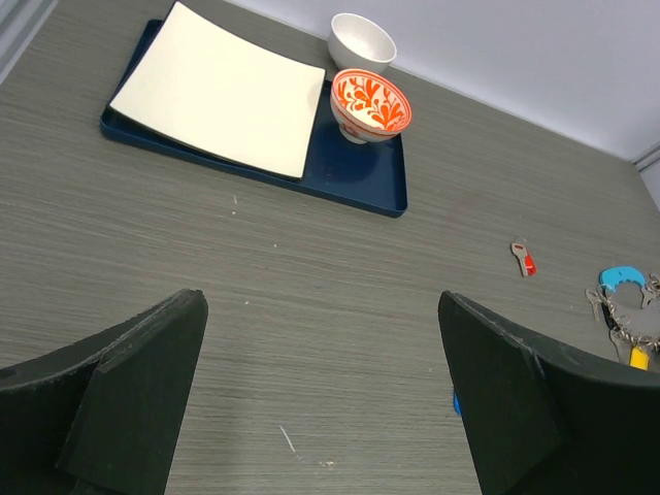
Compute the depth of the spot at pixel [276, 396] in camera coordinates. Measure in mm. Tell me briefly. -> It's 347 millimeters away.
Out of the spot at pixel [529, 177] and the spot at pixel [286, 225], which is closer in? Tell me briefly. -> The spot at pixel [286, 225] is closer.
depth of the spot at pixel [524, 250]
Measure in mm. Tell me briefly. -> Its depth is about 578 millimeters.
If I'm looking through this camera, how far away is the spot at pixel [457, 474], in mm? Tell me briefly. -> Estimated at 376 millimeters.
